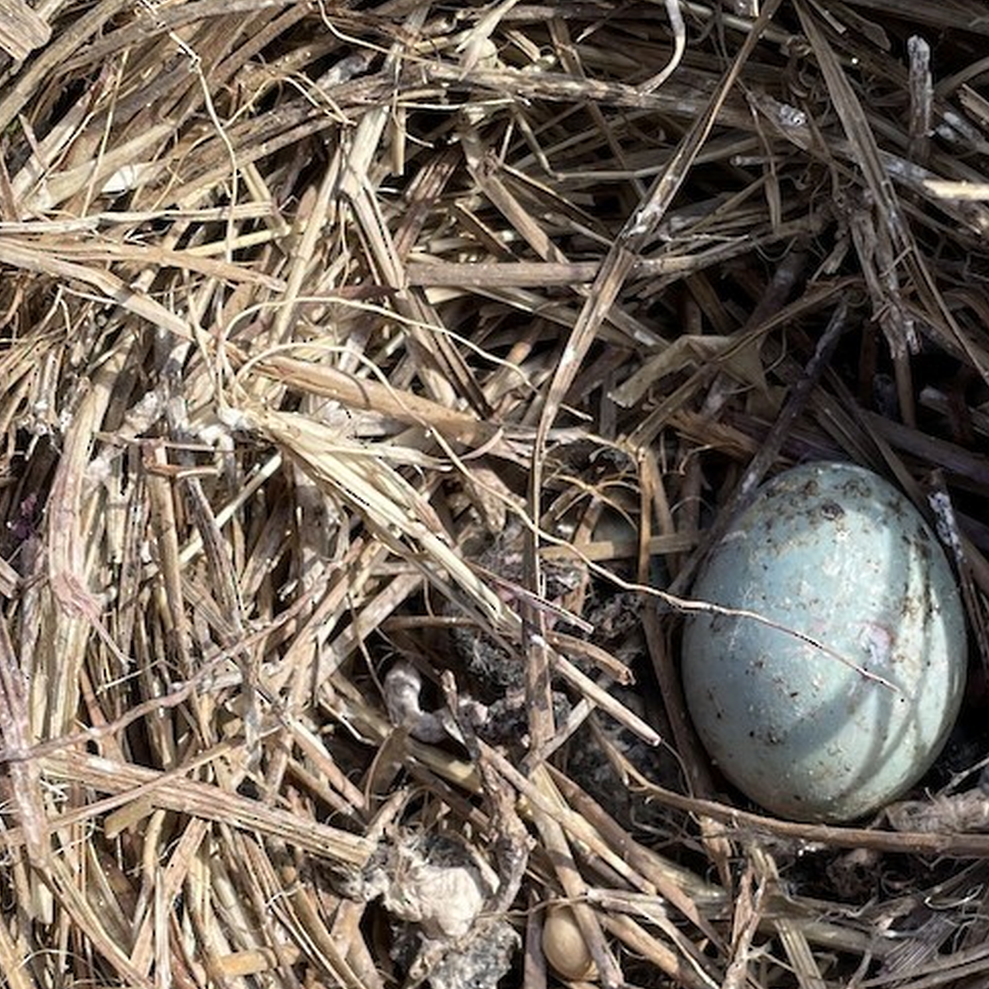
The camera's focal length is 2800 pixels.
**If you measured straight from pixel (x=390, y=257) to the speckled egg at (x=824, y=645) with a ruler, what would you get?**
33 mm

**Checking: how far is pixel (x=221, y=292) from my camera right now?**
155 mm

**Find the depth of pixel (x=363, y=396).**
156 mm

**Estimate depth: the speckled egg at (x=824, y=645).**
153 mm

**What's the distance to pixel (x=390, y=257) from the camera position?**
158 mm

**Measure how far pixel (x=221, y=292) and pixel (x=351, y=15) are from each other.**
17 mm

